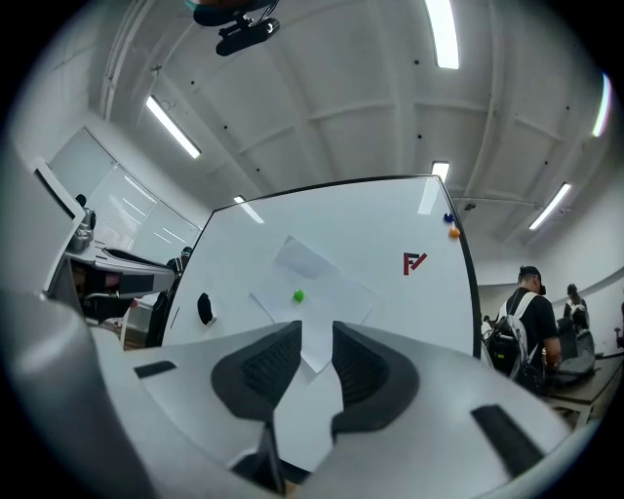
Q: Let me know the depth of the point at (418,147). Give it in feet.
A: 5.9
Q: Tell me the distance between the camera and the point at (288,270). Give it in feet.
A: 1.4
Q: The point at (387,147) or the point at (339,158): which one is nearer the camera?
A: point at (387,147)
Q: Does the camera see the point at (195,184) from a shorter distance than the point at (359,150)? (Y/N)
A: N.
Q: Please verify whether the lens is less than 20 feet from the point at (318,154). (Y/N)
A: Y.
